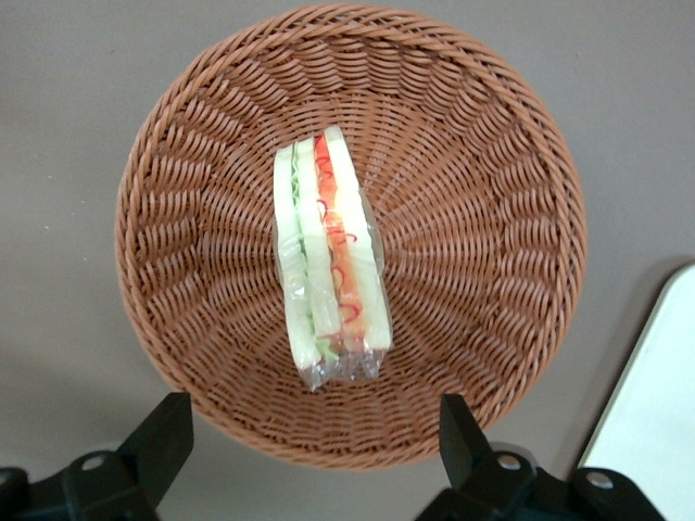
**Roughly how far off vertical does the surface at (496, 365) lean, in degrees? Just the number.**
30

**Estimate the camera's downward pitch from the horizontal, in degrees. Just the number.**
79

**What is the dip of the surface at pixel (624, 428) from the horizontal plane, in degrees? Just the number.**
1

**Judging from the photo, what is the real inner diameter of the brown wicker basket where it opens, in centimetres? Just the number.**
27.2

